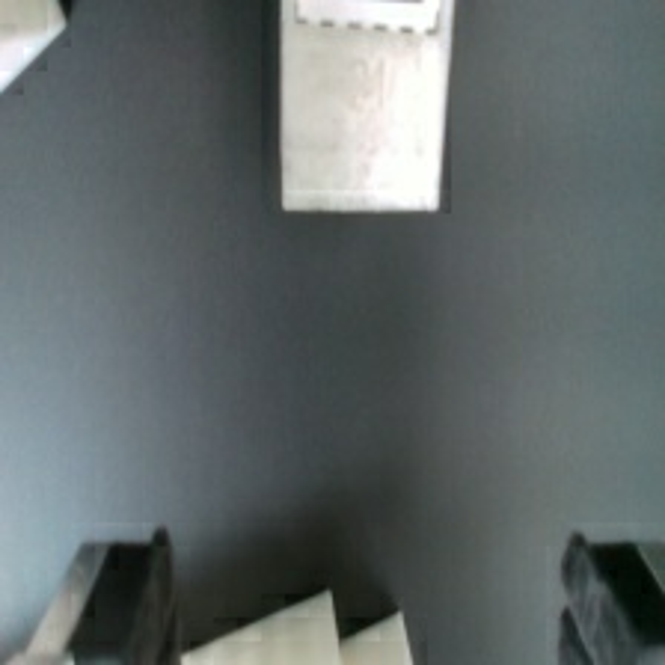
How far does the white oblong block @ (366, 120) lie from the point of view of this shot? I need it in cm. About 8.3 cm
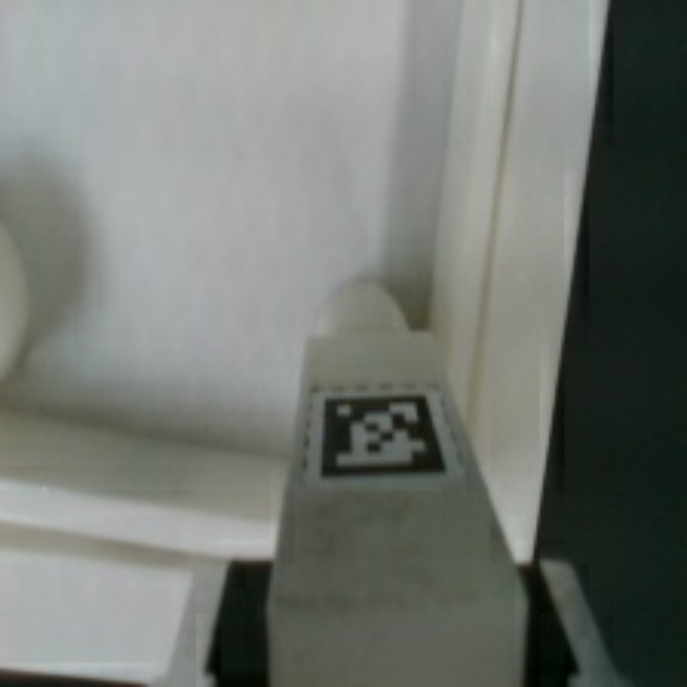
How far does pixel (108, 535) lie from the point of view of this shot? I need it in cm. About 12.5 cm
